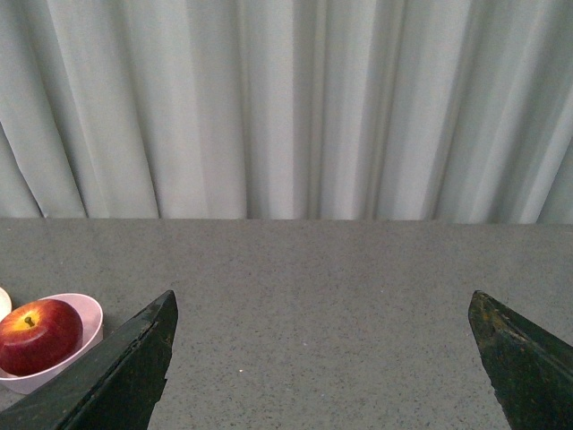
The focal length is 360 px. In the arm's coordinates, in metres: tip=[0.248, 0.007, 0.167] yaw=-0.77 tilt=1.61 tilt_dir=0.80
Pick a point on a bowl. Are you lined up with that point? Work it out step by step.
Bowl: at (88, 308)
Going straight down, the gripper lands: below the picture
Gap right in the picture ≈ -0.263 m
Gap up in the picture ≈ 0.261 m
Picture right, in the arm's axes = (cos(yaw), sin(yaw)) = (cos(-0.77), sin(-0.77)) = (0.718, -0.696)
Picture up, in the arm's axes = (-sin(yaw), cos(yaw)) = (0.696, 0.718)
Move = gap right × picture right + gap up × picture up = -0.263 × (0.718, -0.696) + 0.261 × (0.696, 0.718) = (-0.007, 0.370) m
New position = tip + move = (0.248, 0.007) + (-0.007, 0.370) = (0.241, 0.377) m
Distance to move = √((-0.007)² + 0.370²) = 0.370 m
Lined up (within 0.02 m)? 0.370 ≥ 0.02, so no
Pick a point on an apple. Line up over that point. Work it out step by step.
Apple: at (42, 331)
Going straight down, the gripper lands: below the picture
Gap right in the picture ≈ -0.261 m
Gap up in the picture ≈ 0.184 m
Picture right, in the arm's axes = (cos(yaw), sin(yaw)) = (cos(-0.77), sin(-0.77)) = (0.718, -0.696)
Picture up, in the arm's axes = (-sin(yaw), cos(yaw)) = (0.696, 0.718)
Move = gap right × picture right + gap up × picture up = -0.261 × (0.718, -0.696) + 0.184 × (0.696, 0.718) = (-0.059, 0.314) m
New position = tip + move = (0.248, 0.007) + (-0.059, 0.314) = (0.189, 0.321) m
Distance to move = √((-0.059)² + 0.314²) = 0.319 m
Already lined up (within 0.02 m)? 0.319 ≥ 0.02, so no
